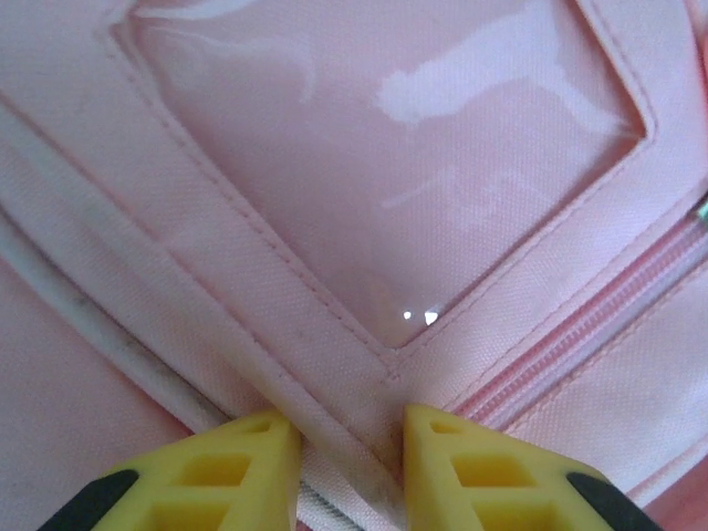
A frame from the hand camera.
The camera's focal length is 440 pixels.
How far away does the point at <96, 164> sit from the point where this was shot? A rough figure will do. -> Roughly 0.08 m.
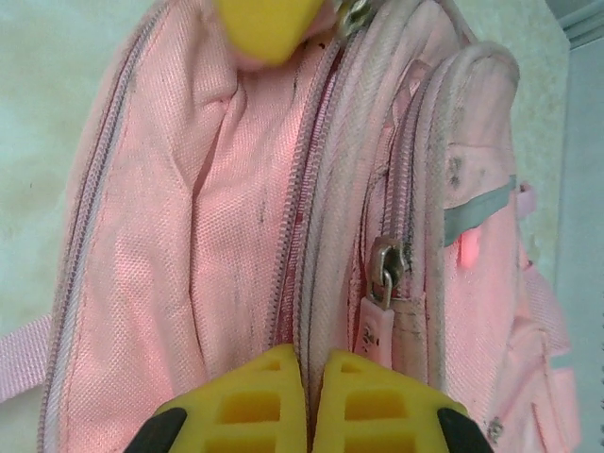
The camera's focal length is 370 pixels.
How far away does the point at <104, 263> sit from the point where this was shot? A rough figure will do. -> Roughly 0.10 m.
